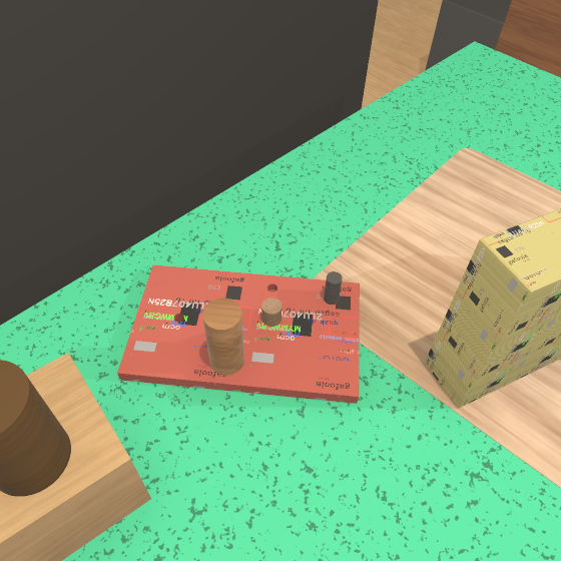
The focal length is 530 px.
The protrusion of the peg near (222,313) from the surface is 6 centimeters.
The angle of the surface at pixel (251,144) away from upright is 0°.
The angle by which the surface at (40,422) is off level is 90°.
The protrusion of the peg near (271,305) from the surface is 2 centimeters.
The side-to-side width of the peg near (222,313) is 3 centimeters.
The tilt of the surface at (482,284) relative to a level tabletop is 90°.
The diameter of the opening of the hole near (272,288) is 1 centimeter.
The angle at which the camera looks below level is 51°.
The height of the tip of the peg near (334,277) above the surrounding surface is 3 centimeters.
